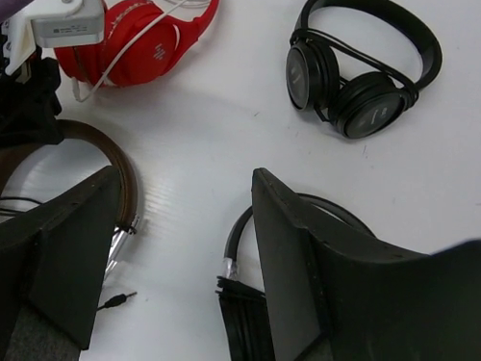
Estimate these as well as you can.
Operator: Would a 0.24 m slot accommodate the headphones seen at (368, 101) widthwise?
(A) Yes
(B) No
Robot: (A)
Operator: need distance the brown headband seen at (5, 161) to the headphones seen at (368, 101)
(A) 0.158 m
(B) 0.073 m
(C) 0.033 m
(D) 0.345 m
Robot: (D)
